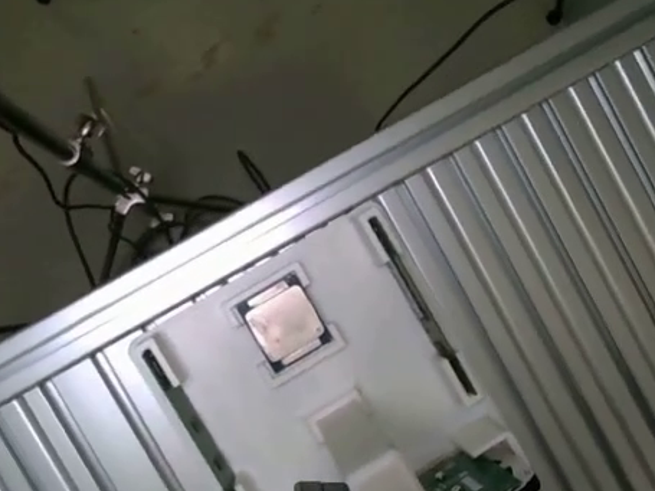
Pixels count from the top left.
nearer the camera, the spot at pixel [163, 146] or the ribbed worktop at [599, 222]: ribbed worktop at [599, 222]
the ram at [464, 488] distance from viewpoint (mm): 340
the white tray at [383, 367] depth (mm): 387
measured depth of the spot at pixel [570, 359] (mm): 415
